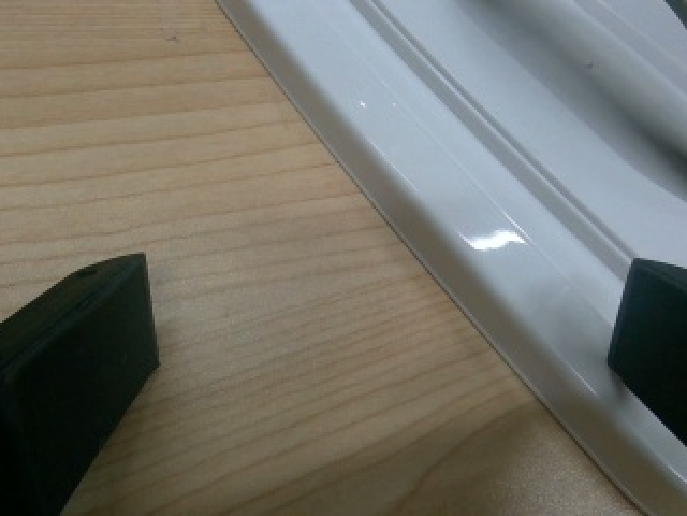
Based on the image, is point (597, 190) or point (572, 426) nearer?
point (572, 426)

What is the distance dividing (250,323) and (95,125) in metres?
0.071

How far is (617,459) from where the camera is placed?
0.320 ft

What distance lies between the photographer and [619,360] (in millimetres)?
88

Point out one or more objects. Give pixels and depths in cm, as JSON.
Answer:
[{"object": "pale blue-grey lid", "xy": [486, 181], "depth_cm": 13.0}]

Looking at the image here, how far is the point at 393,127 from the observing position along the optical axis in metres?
0.131

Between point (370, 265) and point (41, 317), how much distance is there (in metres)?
0.074

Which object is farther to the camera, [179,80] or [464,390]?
[179,80]

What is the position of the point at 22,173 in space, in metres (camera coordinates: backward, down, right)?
(-0.115, -0.021, -0.080)

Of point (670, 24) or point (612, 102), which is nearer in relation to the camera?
point (612, 102)

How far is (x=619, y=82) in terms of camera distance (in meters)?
0.160

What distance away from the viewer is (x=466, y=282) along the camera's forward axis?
0.115 m

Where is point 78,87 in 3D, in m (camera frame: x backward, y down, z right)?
(-0.130, -0.048, -0.075)

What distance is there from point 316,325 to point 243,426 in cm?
2.7

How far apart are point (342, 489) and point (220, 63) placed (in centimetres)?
12.3

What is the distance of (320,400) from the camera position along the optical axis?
0.101m

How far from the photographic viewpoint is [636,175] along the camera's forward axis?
14.0 cm

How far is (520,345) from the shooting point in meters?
0.109
